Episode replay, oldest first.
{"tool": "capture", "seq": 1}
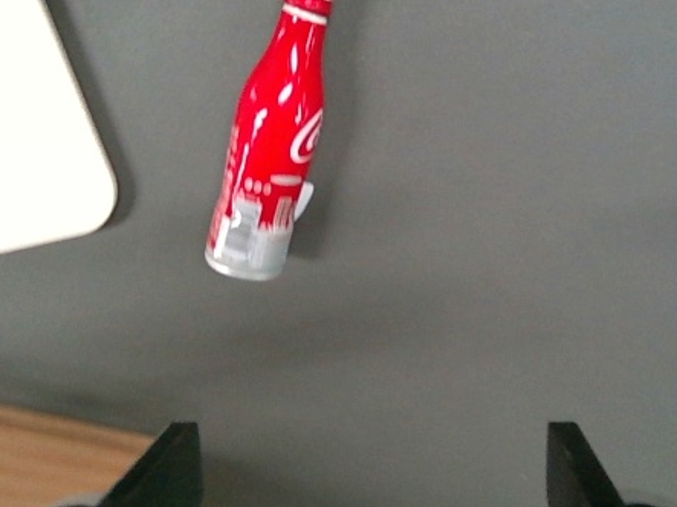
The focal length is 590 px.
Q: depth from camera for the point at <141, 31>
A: 38.7 cm
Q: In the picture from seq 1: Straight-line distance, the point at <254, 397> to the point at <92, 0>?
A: 30.1 cm
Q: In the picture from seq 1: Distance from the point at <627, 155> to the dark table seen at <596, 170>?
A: 2.2 cm
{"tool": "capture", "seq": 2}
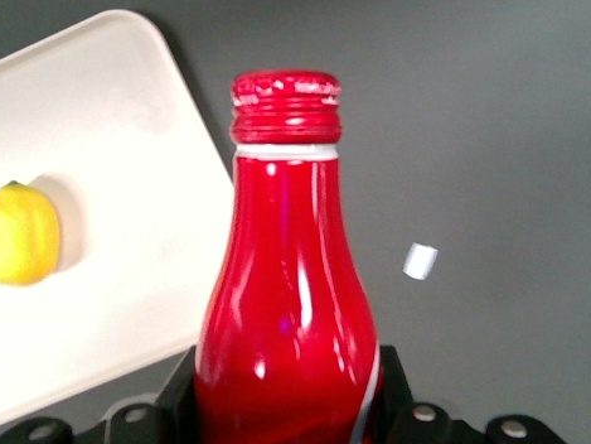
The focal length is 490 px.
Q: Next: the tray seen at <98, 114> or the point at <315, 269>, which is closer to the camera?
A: the point at <315, 269>
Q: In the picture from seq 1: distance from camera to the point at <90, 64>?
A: 39.9 cm
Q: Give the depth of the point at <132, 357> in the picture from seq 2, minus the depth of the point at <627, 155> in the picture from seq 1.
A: 5.9 cm
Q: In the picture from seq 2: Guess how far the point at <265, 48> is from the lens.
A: 36.2 cm
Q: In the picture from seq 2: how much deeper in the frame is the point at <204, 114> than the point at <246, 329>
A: 25.9 cm
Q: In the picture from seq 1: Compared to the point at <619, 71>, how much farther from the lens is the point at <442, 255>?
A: 6.0 cm
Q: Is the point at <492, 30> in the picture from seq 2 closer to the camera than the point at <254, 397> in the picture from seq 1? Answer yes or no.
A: yes
